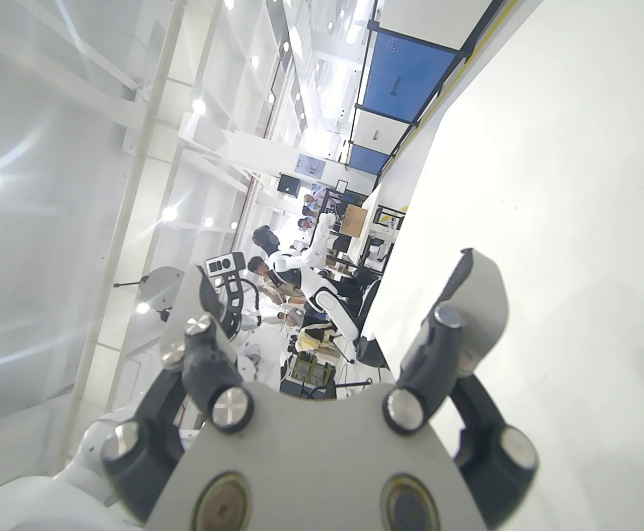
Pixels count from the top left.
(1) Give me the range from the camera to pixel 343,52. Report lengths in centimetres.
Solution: 439 cm
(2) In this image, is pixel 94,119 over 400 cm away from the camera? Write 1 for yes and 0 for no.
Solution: 0
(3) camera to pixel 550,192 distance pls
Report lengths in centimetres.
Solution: 20 cm
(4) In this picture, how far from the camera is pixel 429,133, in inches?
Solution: 105 in
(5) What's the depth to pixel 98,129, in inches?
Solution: 96 in
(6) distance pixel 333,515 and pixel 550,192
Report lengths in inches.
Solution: 11 in
